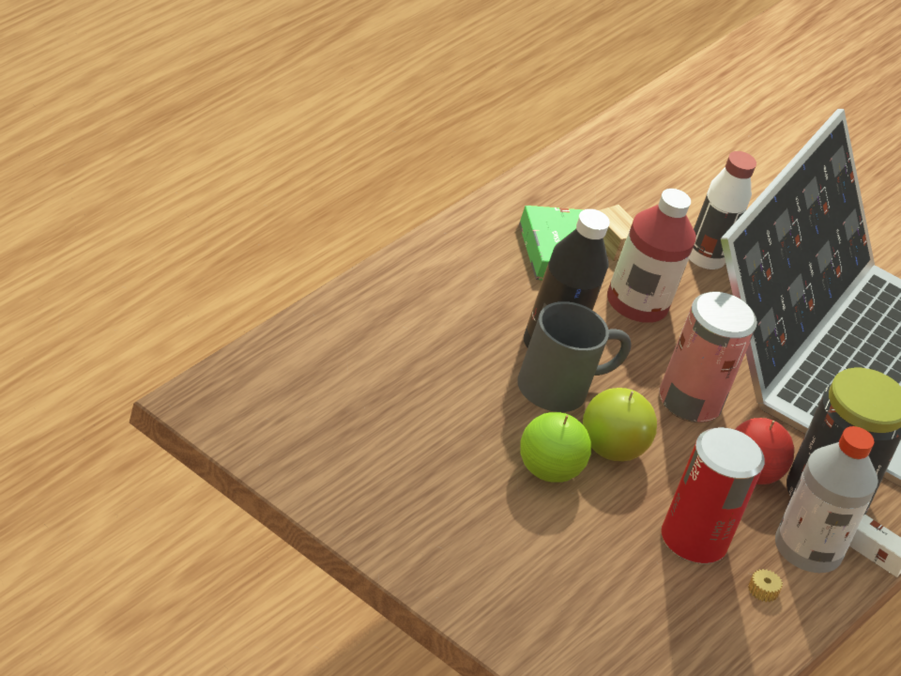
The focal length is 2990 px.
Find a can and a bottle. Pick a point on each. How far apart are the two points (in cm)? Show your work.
Can: pixel (712, 495), depth ≈ 275.6 cm
Bottle: pixel (653, 259), depth ≈ 301.7 cm
Gap in the image plane ≈ 22.7 cm
Depth gap = 301.7 - 275.6 = 26.1 cm
Straight-line distance = sqrt(gap in the image plane^2 + depth gap^2) = sqrt(22.7^2 + 26.1^2) = 34.6 cm
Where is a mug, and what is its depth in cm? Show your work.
Pixel: (567, 356)
Edges: (536, 404), (597, 314)
Apparent span = sqrt((597 - 536)^2 + (404 - 314)^2) = 109 px
Actual span ≈ 10.7 cm
Distance = focal length * actual span / apparent span = 2990 * 10.7 / 109 = 293.5 cm
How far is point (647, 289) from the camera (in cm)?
304.2
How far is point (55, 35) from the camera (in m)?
4.249
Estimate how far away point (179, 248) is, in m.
3.962
